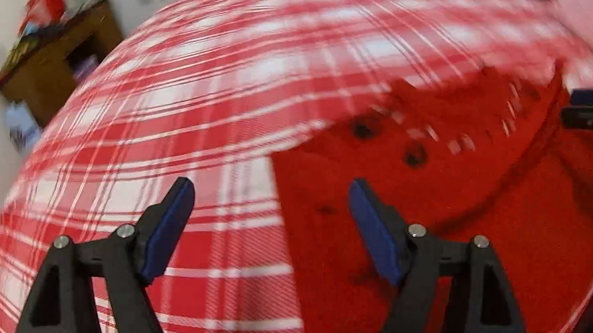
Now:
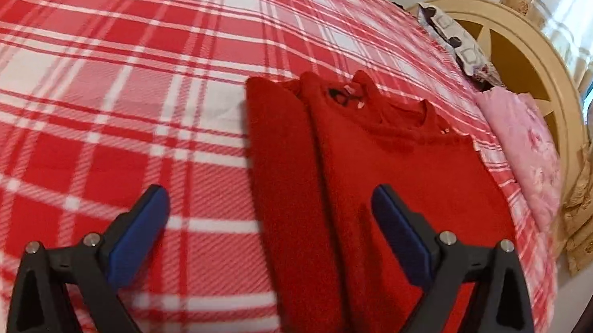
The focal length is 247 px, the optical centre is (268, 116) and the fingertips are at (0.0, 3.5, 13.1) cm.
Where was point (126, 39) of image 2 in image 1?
[187, 149]
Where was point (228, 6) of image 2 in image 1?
[259, 80]
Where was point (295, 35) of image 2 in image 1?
[323, 76]
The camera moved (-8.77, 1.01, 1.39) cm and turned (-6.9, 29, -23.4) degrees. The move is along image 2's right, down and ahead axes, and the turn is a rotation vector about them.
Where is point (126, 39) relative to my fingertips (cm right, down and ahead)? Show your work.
Match in image 1: (187, 149)
Lens distortion: too large to triangulate
Depth: about 16.6 cm
Right of the camera: about -11.3 cm
Down from the camera: about -6.1 cm
From the fingertips = (right, down, depth) - fingertips = (-11.3, -6.1, 16.6) - (0.0, 3.5, 13.1) = (-11.3, -9.6, 3.5) cm
Would closing now pinch that exact spot? no
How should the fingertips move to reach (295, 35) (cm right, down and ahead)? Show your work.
Match in image 1: (323, 76)
Lens distortion: small
Corrected for the turn = (323, 76) rotated by (6.9, -29, 23.4) degrees = (217, 45)
Disparity in x = 217 - 295 = -78 px
Pixels from centre = 217 - 268 = -51 px
Depth = (focal length * move right - pixels from centre * move ahead) / disparity = (247 * (-8.77) - (-51) * 1.39) / (-78) = (-2166.19 - (-70.89)) / (-78) = -2095.3 / (-78) = 26.9 cm
Right of the camera: about 3.0 cm
Down from the camera: about -9.3 cm
From the fingertips = (right, down, depth) - fingertips = (3.0, -9.3, 26.9) - (0.0, 3.5, 13.1) = (3.0, -12.8, 13.8) cm
Would closing now pinch that exact spot? no
